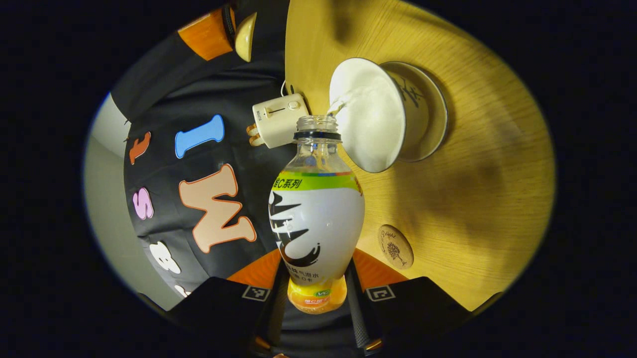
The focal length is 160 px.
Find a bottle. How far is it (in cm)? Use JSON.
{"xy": [317, 200], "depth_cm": 7.7}
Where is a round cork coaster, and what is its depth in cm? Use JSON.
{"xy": [401, 264], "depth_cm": 20.1}
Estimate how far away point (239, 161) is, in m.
0.59
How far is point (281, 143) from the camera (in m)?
0.54
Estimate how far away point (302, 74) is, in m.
0.37
